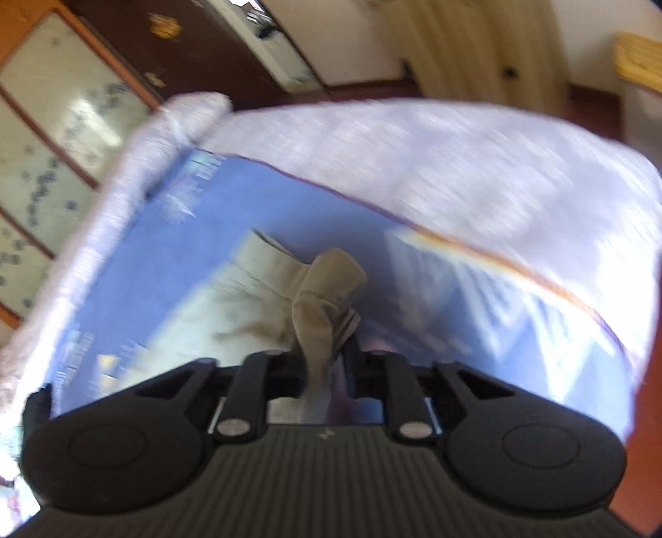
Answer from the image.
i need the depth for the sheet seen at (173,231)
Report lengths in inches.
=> Roughly 19.1 in
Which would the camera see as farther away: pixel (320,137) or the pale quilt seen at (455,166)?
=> Pixel (320,137)
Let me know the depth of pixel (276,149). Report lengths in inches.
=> Roughly 16.6 in
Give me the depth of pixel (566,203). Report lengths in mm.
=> Roughly 148 mm
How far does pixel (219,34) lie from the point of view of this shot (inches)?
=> Roughly 68.6 in
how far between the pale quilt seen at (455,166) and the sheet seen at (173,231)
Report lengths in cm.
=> Roughly 46.1 cm
